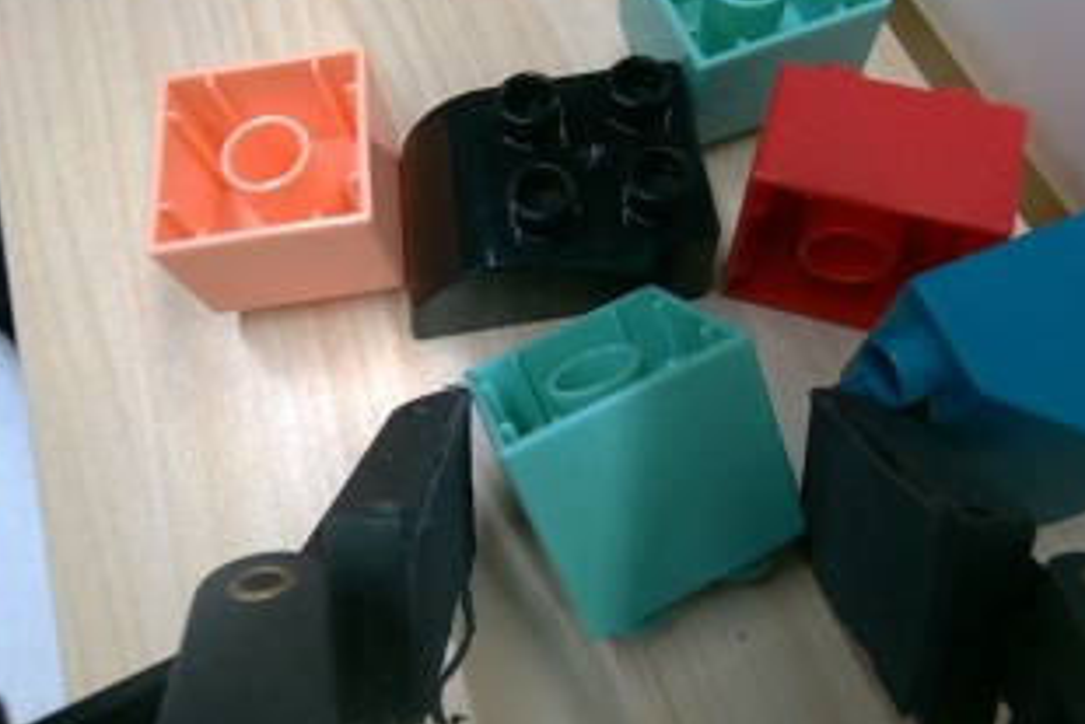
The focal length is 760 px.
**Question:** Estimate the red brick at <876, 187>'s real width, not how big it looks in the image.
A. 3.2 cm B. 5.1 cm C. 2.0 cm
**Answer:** A.

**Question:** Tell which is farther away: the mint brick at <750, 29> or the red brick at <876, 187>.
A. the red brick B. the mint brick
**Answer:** B.

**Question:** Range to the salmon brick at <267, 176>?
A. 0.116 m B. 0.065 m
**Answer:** A.

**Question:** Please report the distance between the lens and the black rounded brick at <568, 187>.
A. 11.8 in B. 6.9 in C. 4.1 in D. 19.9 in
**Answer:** C.

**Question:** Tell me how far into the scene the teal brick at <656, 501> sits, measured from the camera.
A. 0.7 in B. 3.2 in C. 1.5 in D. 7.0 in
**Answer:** B.

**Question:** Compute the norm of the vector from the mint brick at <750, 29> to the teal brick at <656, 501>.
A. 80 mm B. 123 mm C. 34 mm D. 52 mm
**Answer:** A.

